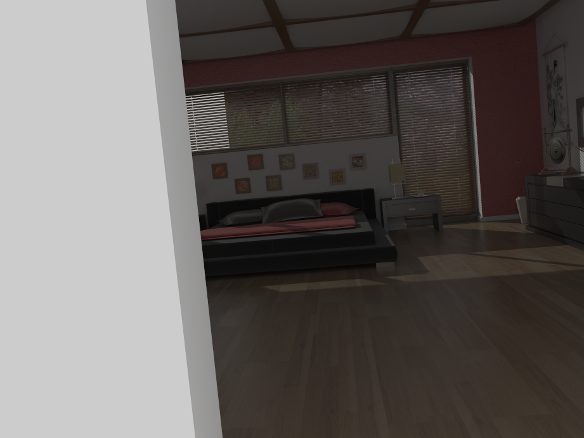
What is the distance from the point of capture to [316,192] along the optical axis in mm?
7290

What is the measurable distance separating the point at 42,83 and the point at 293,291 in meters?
3.42

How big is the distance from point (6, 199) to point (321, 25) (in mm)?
5191

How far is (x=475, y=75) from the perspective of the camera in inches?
279

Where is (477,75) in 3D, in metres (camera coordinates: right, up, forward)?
(2.34, 1.82, 7.07)

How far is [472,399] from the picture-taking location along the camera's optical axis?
2176mm

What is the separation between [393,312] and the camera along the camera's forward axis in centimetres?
348

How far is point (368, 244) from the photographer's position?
5004 millimetres

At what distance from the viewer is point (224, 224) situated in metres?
6.60

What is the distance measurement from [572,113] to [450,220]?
2032mm

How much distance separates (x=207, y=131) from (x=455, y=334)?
5.39m

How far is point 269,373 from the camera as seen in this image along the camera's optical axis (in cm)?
264

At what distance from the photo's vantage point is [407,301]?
3.70 meters

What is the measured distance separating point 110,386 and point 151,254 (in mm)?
265

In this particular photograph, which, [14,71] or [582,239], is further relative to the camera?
[582,239]

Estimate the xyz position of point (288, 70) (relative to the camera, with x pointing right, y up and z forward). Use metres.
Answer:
(-0.04, 1.92, 7.26)

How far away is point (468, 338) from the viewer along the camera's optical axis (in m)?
2.86

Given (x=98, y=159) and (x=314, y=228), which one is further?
(x=314, y=228)

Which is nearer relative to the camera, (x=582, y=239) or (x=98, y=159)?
(x=98, y=159)

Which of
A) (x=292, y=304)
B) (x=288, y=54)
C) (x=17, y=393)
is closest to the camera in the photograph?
(x=17, y=393)

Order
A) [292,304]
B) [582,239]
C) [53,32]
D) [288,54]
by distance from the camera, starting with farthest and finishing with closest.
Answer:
[288,54]
[582,239]
[292,304]
[53,32]

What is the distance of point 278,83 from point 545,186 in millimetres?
3628

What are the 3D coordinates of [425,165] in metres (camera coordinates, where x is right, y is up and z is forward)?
(1.77, 0.72, 7.47)
